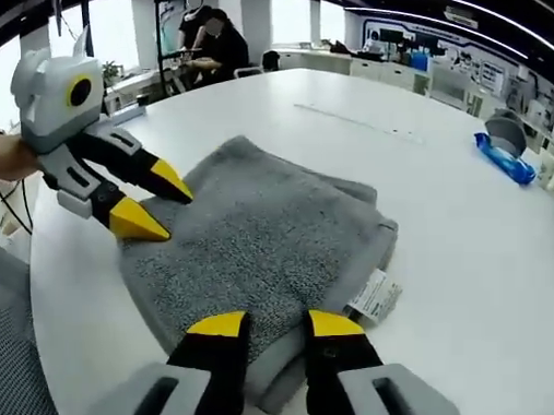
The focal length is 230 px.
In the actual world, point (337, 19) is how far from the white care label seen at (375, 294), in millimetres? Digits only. 7023
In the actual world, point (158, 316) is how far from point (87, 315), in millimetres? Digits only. 82
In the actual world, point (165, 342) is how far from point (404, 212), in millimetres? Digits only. 238
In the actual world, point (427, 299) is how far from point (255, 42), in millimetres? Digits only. 4610
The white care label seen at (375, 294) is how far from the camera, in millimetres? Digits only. 124
